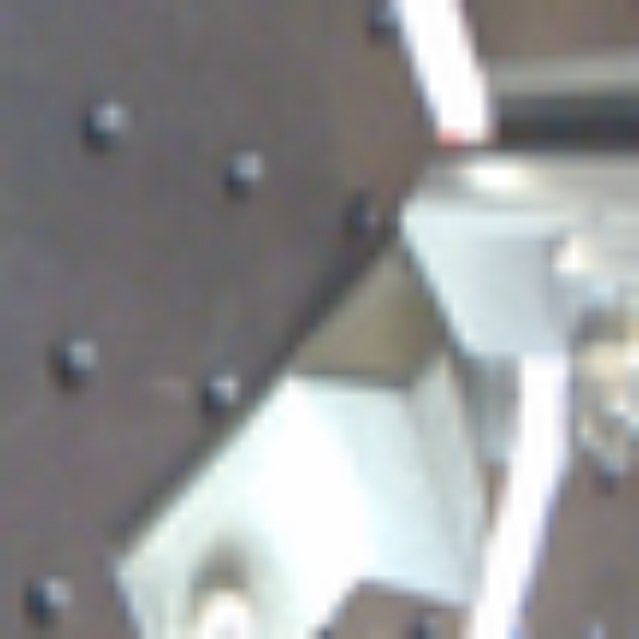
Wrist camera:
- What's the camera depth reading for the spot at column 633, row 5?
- About 249 mm from the camera.
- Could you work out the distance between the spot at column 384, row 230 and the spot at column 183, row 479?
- It comes to 48 mm.
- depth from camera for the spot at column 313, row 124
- It's 192 mm away.
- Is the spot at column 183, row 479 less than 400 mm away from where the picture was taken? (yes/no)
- Yes
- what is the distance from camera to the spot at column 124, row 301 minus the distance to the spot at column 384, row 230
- Just about -33 mm.
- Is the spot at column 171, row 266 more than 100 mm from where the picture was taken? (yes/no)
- Yes
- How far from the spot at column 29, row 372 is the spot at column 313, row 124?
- Looks like 56 mm.
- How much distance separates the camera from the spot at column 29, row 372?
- Roughly 161 mm.
